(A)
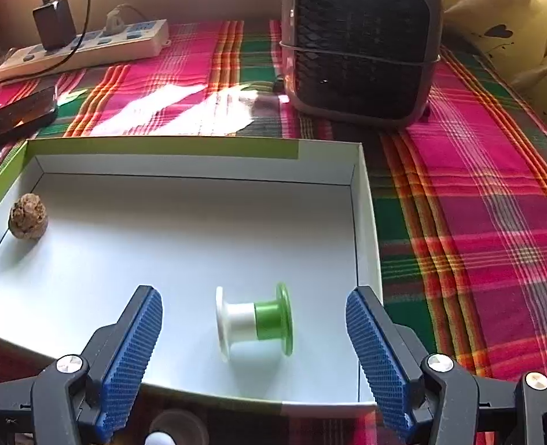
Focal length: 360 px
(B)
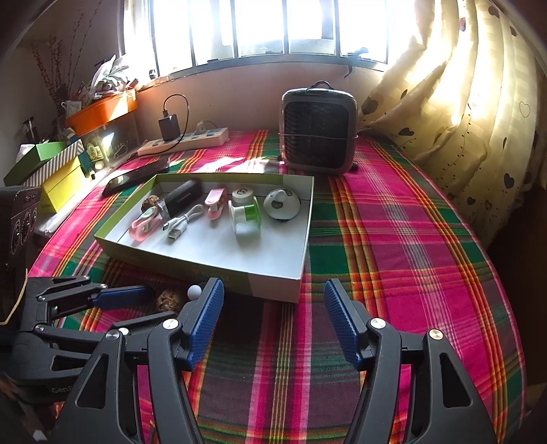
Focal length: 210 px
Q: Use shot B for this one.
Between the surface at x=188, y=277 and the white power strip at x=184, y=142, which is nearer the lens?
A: The surface at x=188, y=277.
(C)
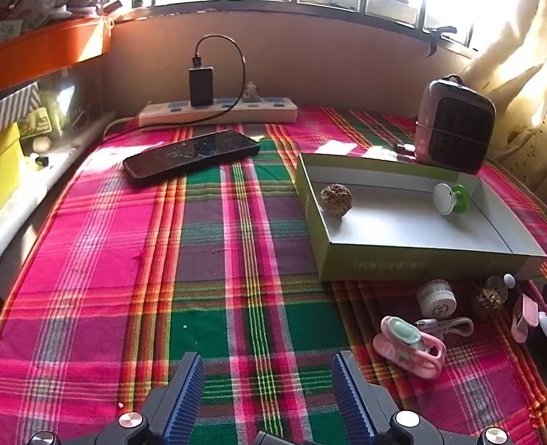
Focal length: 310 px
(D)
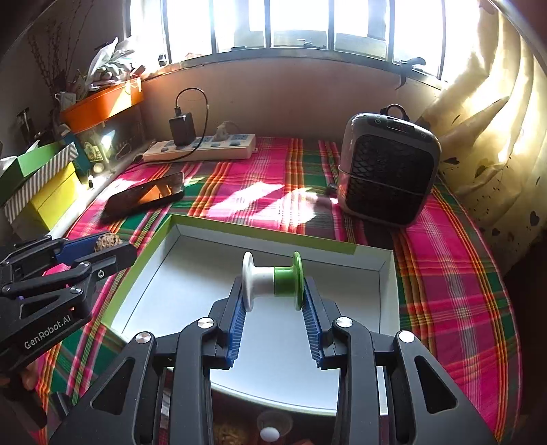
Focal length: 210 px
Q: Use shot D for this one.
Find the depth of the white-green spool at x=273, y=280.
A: 10 cm.
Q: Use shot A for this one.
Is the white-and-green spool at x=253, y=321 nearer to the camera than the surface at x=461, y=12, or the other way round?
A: The white-and-green spool at x=253, y=321.
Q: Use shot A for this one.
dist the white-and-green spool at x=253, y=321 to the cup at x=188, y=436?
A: 6 cm.
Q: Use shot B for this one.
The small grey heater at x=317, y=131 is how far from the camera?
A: 27 cm.
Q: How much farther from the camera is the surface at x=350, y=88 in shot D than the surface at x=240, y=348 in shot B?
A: 22 cm.
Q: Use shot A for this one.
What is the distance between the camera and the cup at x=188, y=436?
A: 12 cm.
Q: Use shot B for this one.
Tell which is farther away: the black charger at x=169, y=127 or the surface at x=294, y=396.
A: The black charger at x=169, y=127.
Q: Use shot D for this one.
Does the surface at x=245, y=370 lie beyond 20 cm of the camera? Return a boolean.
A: False
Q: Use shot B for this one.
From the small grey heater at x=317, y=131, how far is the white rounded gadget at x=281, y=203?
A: 13 cm.
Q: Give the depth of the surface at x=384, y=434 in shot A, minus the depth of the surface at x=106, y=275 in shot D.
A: 3 cm.
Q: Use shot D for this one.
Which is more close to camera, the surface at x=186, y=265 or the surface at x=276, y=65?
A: The surface at x=186, y=265.
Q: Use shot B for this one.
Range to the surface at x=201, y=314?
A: 8 cm.
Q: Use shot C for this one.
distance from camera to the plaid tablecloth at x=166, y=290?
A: 20 cm.
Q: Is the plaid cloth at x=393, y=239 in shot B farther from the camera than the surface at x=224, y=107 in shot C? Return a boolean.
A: False
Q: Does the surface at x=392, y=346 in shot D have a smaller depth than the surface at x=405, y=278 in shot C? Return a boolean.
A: True
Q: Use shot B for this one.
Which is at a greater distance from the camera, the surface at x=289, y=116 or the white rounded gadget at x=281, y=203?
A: The surface at x=289, y=116.
